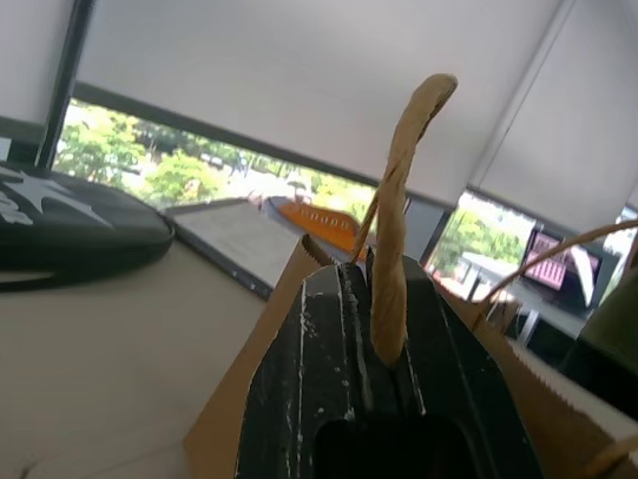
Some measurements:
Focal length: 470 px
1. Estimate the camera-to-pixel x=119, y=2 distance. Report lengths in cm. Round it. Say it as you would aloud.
Sixty-three centimetres.
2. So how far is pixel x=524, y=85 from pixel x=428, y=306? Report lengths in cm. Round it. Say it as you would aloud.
One hundred seventy-two centimetres.
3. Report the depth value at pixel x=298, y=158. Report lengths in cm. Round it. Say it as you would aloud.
One hundred one centimetres.
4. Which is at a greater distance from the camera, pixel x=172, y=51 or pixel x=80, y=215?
Pixel x=172, y=51.
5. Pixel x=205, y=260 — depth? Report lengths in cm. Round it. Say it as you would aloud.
Fifty-five centimetres.
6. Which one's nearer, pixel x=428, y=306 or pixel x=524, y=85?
Pixel x=428, y=306.
